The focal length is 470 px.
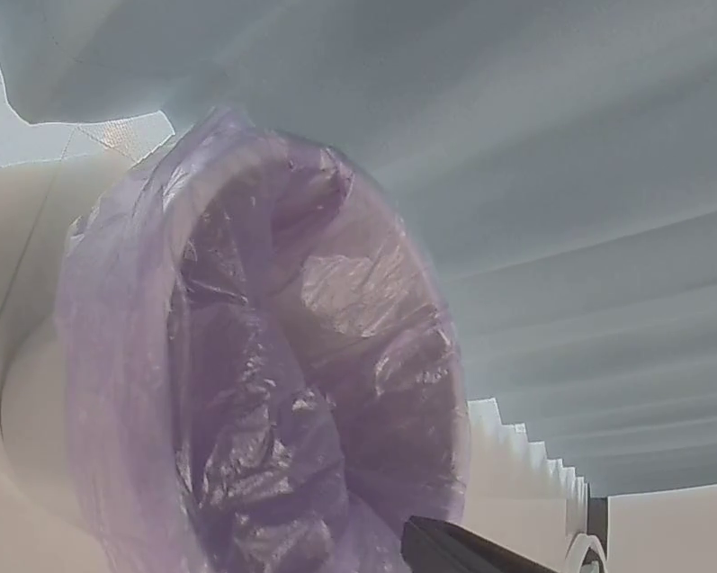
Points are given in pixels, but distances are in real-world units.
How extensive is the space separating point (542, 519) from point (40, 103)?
4.866 feet

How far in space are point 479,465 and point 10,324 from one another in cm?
90.5

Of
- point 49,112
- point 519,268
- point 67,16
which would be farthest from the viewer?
point 519,268

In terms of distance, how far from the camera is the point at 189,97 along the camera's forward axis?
38.4cm

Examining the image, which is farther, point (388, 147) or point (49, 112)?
point (388, 147)

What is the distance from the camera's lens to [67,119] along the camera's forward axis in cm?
31.0

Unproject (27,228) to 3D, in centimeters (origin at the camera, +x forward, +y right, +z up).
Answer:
(30.6, -25.8, 5.1)

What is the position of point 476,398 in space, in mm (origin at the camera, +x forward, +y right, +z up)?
(898, 226, -203)

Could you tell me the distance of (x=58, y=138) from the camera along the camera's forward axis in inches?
13.66

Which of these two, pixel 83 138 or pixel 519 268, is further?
pixel 519 268

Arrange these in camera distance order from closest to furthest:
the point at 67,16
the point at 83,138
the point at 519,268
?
the point at 67,16, the point at 83,138, the point at 519,268

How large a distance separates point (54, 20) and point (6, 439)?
0.298 metres

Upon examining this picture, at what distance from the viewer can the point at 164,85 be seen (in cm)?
34.3

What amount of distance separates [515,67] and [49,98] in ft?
1.089

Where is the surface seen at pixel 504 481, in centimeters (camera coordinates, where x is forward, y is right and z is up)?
(105.3, 35.0, -42.7)

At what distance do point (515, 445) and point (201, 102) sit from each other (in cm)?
107.3

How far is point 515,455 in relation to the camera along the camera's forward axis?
114.4 centimetres

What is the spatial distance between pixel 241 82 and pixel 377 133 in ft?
0.400

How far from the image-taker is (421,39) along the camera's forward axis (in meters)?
0.326

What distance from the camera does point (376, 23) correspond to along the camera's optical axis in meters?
0.327

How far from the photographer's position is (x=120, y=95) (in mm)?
318

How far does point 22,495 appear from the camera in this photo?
261 mm
